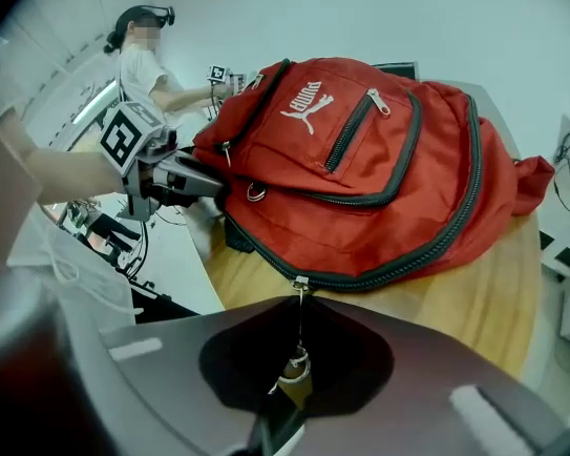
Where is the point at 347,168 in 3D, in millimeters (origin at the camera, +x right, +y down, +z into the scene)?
(65, -62, 150)

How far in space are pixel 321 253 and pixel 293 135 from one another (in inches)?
5.25

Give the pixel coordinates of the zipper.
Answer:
(429, 255)

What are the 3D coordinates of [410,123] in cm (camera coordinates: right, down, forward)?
(15.3, -13.0, 13.7)

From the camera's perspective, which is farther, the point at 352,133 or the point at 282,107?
the point at 282,107

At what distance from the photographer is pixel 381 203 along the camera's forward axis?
0.13 m

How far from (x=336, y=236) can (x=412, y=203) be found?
80 mm

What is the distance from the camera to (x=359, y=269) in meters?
0.13

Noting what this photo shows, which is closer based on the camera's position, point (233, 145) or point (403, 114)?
point (403, 114)

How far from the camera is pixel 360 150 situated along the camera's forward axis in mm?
146

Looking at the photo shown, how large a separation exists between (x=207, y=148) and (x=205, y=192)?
0.284 ft

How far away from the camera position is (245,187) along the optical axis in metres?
0.22

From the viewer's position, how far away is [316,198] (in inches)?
6.34

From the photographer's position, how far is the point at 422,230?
10.8 cm

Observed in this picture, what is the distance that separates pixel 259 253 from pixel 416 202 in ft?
0.57

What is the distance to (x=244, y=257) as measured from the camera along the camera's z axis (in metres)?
0.20

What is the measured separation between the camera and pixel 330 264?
147mm
